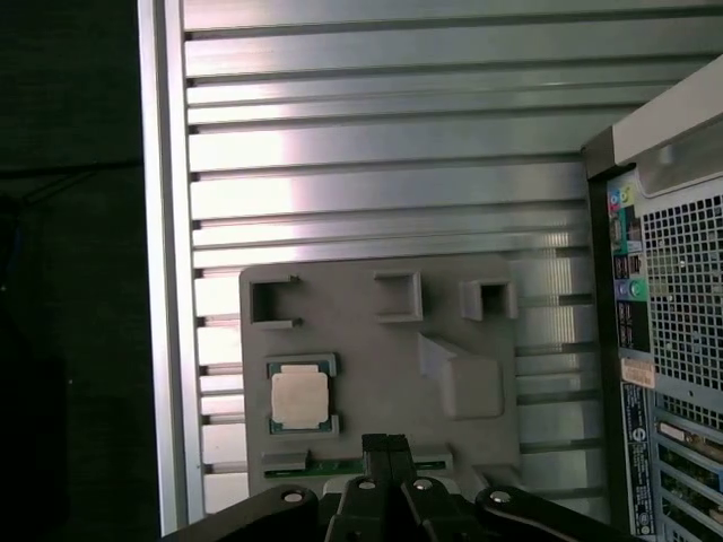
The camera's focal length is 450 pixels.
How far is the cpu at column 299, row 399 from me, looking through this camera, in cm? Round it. Close to 34 cm.
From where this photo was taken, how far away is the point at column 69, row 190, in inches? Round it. 47 in, roughly.
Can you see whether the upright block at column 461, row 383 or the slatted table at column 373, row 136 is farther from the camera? The farther one is the slatted table.
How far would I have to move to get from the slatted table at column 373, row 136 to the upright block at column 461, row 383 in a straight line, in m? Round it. They're about 0.23 m apart.
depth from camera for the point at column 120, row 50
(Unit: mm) Close to 1218 mm.
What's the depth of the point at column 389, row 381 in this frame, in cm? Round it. That's 36 cm.
